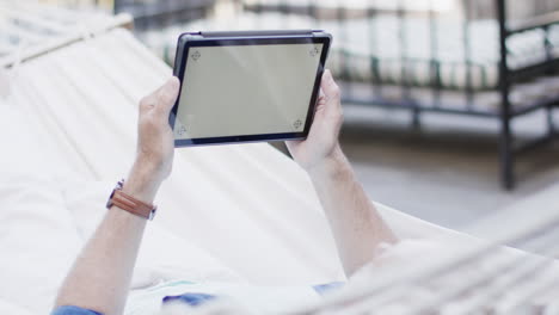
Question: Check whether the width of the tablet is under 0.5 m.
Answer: yep

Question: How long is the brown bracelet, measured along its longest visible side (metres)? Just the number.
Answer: 0.07

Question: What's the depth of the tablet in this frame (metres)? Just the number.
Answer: 2.17

